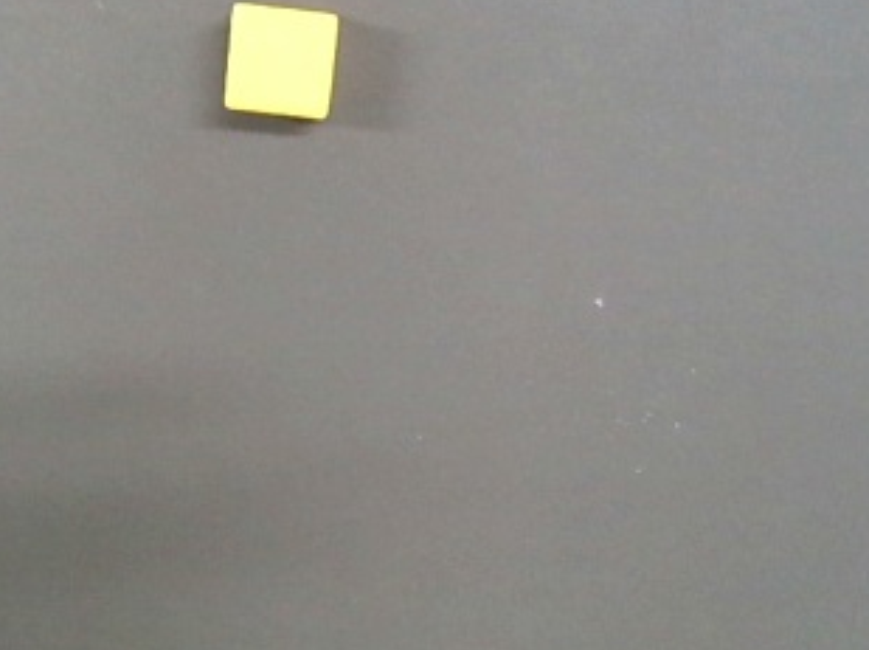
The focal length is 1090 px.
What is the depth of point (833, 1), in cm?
55.5
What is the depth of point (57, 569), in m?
0.651
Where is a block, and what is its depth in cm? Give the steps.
Location: (285, 49)
Endpoints: (276, 114), (286, 10)
Span in the image = √((286 - 276)² + (114 - 10)²) = 104 px
True span ≈ 4.9 cm
Distance = focal length · true span / span in the image = 1090 · 4.9 / 104 = 51.4 cm
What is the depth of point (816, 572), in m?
0.635
